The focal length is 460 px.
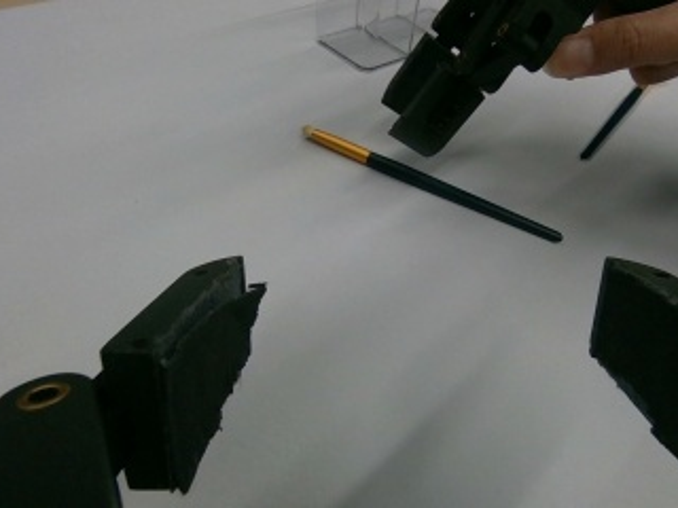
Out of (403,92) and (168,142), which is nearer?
(403,92)

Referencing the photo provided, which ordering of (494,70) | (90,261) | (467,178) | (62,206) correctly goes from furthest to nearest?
1. (467,178)
2. (62,206)
3. (90,261)
4. (494,70)

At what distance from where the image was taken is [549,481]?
154 millimetres

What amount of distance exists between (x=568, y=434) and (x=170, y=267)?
175 millimetres

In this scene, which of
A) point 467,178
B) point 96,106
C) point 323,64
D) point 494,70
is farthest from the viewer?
point 323,64

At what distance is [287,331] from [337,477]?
5.9 centimetres

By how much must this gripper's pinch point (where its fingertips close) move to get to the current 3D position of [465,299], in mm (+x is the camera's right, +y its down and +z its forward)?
(37, 13, 91)

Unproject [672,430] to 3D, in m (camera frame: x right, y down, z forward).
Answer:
(0.059, 0.031, 0.075)

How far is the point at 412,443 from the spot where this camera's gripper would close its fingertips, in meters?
0.077

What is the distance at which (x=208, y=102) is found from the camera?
288 millimetres

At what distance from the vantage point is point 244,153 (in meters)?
0.259

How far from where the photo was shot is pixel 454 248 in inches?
8.73

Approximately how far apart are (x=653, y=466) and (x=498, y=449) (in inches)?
2.29

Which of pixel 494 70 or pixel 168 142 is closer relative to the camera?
pixel 494 70

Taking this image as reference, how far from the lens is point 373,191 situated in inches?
9.62

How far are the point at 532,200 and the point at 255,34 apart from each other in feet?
0.782

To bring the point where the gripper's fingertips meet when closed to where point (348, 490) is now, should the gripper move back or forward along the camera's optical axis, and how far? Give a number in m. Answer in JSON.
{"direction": "forward", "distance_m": 0.038}

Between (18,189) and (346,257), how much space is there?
15.9 cm

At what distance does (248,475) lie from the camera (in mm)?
152

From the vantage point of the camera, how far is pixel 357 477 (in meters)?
0.153

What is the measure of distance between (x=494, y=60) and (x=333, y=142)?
4.20 inches

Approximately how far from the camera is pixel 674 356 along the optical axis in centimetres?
7.4

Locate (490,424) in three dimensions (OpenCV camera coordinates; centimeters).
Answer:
(5.7, 6.4, 16.6)

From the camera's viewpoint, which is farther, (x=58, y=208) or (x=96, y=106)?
(x=96, y=106)

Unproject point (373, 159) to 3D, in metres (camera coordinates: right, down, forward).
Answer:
(0.020, -0.052, 0.252)

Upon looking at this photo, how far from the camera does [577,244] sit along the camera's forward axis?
0.747 ft

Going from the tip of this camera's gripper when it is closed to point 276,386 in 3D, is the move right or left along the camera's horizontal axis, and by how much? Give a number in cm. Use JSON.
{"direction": "left", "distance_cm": 4.3}
